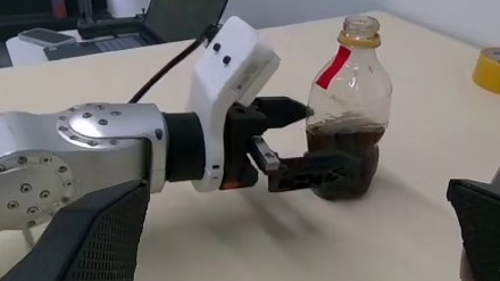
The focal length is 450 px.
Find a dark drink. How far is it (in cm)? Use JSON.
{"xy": [356, 140], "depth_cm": 35.1}
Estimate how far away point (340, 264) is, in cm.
33.5
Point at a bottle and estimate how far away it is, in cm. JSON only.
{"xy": [351, 91], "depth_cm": 33.6}
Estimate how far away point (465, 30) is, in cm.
74.1
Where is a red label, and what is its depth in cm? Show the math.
Position in the image: (323, 82)
Edge pixels: (320, 85), (347, 47)
Size in pixels = √((347 - 320)² + (85 - 47)²) = 47 px
Real size ≈ 3.4 cm
Distance from the camera = focal length · real size / size in pixels = 450 · 3.4 / 47 = 32.6 cm
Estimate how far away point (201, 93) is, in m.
0.282
